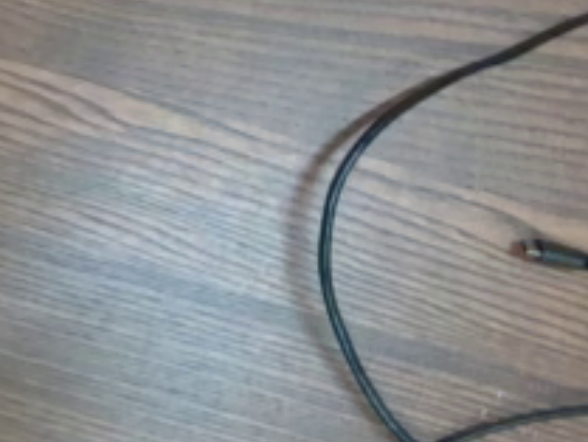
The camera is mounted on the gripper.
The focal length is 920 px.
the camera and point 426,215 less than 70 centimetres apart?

yep

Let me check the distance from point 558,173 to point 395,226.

8.2 centimetres

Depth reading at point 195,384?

39.1 centimetres

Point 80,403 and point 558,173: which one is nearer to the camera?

point 80,403

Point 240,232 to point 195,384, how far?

6.8 centimetres

